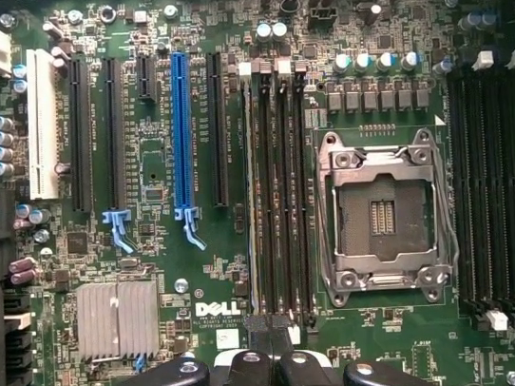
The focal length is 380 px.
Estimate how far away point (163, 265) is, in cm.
22.5
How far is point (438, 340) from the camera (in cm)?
22.3
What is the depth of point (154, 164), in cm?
22.7
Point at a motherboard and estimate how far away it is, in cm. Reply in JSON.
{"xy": [252, 150], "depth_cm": 22.5}
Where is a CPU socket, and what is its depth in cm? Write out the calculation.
Pixel: (382, 216)
Edges: (380, 147), (387, 289)
Apparent size = √((387 − 380)² + (289 − 147)²) = 142 px
Actual size ≈ 8.4 cm
Depth = focal length × actual size ÷ apparent size = 380 × 8.4 ÷ 142 = 22.5 cm
